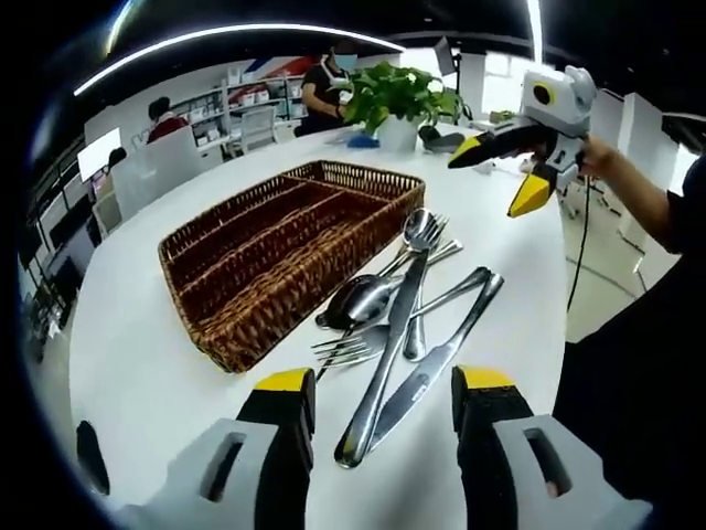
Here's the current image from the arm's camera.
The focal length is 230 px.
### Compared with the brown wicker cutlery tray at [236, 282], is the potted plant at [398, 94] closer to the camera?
no

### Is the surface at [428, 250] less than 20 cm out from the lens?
no

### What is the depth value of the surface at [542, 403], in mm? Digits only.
134

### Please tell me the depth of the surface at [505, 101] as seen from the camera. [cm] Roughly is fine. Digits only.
296

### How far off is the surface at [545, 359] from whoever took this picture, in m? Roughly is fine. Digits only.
0.16

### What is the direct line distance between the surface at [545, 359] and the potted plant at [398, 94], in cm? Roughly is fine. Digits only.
68

